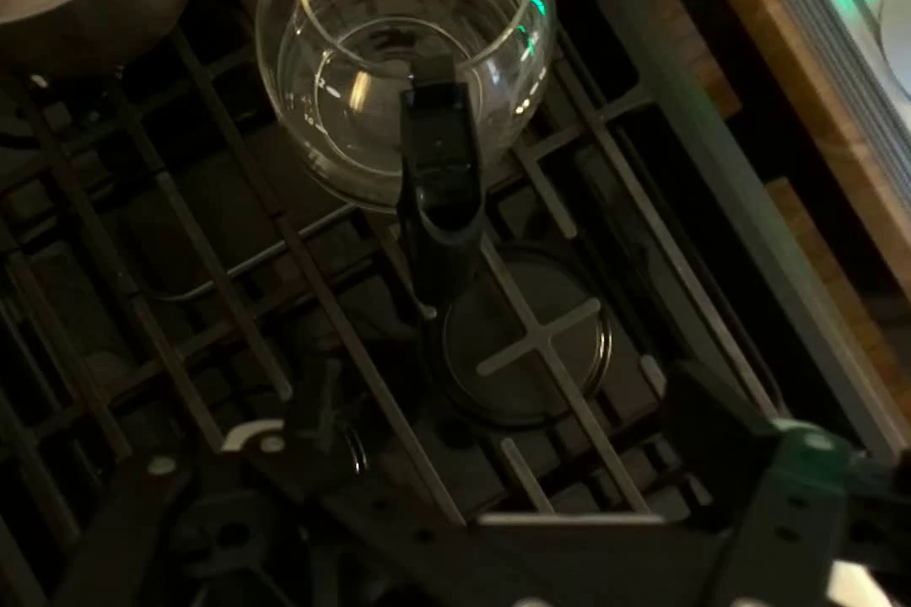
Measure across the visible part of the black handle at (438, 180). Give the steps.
Actual span ≈ 3.4 cm
Opposite edges: (403, 180), (482, 182)
Apparent span = √((482 − 403)² + (182 − 180)²) = 79 px
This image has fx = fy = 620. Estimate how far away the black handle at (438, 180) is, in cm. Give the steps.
Depth = focal length × actual span ÷ apparent span = 620 × 3.4 ÷ 79 = 26.7 cm
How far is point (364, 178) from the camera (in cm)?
32.3
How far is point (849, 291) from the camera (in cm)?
54.7
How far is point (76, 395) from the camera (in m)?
0.390
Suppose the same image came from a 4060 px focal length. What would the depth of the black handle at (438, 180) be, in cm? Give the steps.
Depth = focal length × actual span ÷ apparent span = 4060 × 3.4 ÷ 79 = 174.7 cm
